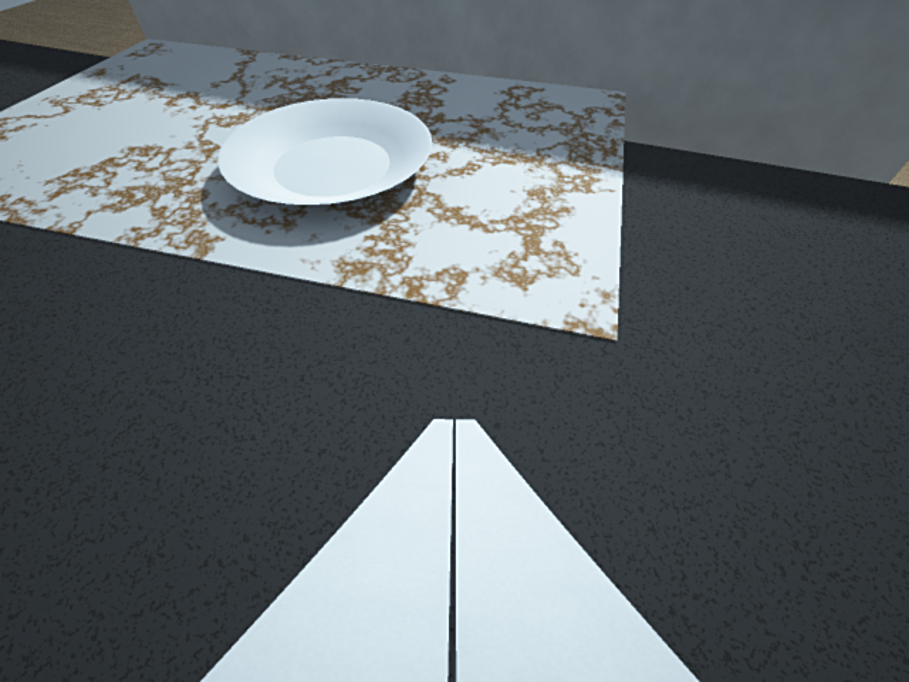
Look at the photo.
- How much space is there between your fingertips and the plate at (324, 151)?
- 14.4 inches.
- How far past the fingertips, in the pointing direction, is the spot at (692, 665)?
- 0.4 inches.
- How far should the hand move laterally to line up with the spot at (351, 424)?
- 2.3 inches to the left.
